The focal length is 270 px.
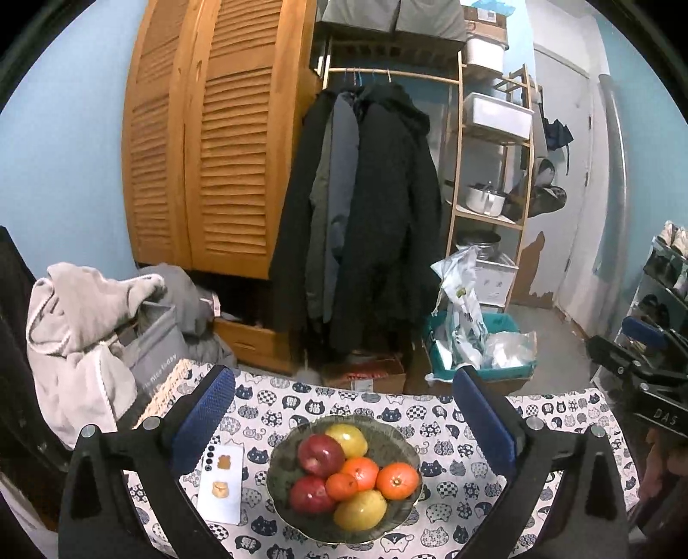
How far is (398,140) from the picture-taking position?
1.918 ft

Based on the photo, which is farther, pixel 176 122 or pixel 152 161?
pixel 152 161

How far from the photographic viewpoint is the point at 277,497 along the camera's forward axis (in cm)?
30.4

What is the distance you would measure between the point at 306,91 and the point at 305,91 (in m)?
0.015

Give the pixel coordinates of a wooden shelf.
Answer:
[494,220]

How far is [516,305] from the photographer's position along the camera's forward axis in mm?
1683

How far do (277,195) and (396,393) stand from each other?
0.748 metres

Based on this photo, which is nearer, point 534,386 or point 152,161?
point 152,161

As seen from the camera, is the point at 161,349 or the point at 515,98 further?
the point at 515,98

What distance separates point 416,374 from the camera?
2.614 ft

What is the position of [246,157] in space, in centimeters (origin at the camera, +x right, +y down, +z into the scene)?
(-27.4, -38.0, 65.4)

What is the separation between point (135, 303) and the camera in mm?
529

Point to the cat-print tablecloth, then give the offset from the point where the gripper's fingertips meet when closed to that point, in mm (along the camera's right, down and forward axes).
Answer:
[473,473], offset (238, 297, 218)

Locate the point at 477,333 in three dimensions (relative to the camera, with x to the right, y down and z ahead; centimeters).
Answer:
(38.5, 12.4, 67.5)

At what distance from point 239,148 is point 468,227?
923 millimetres

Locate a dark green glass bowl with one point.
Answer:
(389,430)

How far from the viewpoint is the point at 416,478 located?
305mm

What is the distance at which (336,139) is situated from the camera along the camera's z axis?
590mm

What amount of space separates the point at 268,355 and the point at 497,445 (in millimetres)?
979

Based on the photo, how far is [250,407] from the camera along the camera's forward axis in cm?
47.1

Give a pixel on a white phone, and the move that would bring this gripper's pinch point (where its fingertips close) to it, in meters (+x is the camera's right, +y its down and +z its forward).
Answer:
(222, 484), offset (-0.198, 0.285, 0.184)
